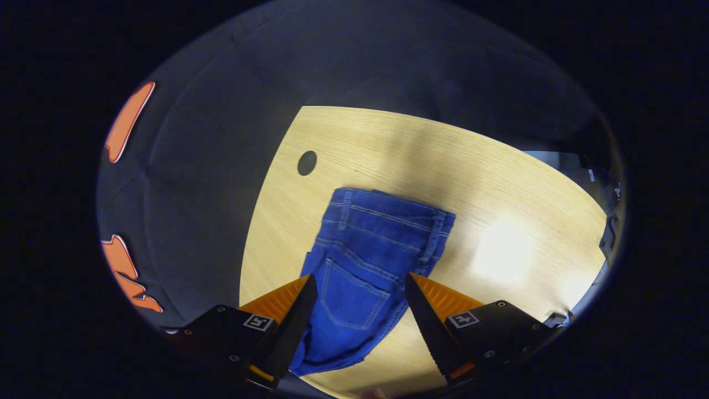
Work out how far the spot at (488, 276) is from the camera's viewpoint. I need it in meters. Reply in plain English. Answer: The depth of the spot at (488, 276) is 0.146 m.
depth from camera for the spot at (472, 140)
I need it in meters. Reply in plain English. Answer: From the viewpoint of this photo, the spot at (472, 140) is 0.177 m away.
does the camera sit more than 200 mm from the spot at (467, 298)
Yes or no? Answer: No
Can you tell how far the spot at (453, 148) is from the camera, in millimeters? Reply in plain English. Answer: The range from the camera to the spot at (453, 148) is 191 mm.
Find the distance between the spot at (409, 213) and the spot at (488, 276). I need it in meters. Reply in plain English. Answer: The distance separating the spot at (409, 213) and the spot at (488, 276) is roughly 0.135 m.
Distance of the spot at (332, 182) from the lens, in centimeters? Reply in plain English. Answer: Along the camera's viewing axis, the spot at (332, 182) is 29.4 cm out.
